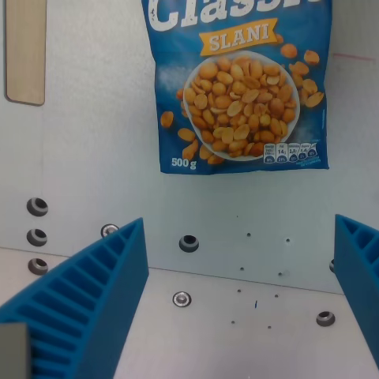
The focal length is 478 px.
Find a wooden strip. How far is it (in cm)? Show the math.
Position in the image: (25, 50)
Opposite edges: (4, 53), (45, 53)
Apparent size = 45 - 4 = 41 px
True size ~ 3.1 cm
Distance from the camera = focal length * true size / apparent size = 478 * 3.1 / 41 = 36.1 cm
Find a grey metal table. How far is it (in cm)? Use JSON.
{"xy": [91, 158], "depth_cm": 40.4}
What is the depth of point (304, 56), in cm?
33.1
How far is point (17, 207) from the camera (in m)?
0.422
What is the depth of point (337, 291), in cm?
45.8
